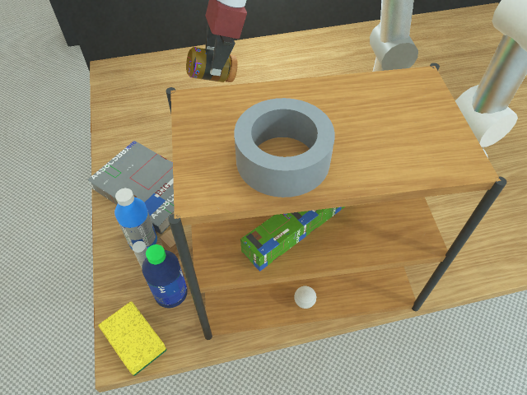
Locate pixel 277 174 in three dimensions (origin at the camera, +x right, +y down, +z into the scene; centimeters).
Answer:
(1.6, -2.5, 49.0)

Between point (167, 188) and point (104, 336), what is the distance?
320mm

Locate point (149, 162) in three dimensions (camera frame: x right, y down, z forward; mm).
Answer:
(-255, -78, 1014)

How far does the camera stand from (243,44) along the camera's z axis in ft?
4.332

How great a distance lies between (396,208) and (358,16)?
0.850m

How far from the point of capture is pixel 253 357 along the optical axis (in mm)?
1515

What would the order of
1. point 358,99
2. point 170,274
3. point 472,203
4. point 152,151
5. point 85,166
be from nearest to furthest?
point 358,99 → point 170,274 → point 472,203 → point 152,151 → point 85,166

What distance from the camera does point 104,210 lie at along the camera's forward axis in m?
0.974

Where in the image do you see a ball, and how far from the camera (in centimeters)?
(305, 297), 79.8 centimeters

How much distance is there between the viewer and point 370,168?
54.8 centimetres

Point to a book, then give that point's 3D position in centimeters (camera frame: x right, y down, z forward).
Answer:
(140, 178), at (-26.8, -4.0, 98.6)

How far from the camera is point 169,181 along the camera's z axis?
0.982 meters

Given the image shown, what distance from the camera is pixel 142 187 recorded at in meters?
0.973

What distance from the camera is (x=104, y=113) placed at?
45.30 inches

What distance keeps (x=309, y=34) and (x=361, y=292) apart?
0.832 m

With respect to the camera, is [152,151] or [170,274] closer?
[170,274]

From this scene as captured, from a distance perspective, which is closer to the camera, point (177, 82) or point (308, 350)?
point (177, 82)

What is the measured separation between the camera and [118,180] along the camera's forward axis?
984 mm

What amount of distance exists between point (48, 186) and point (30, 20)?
1326mm
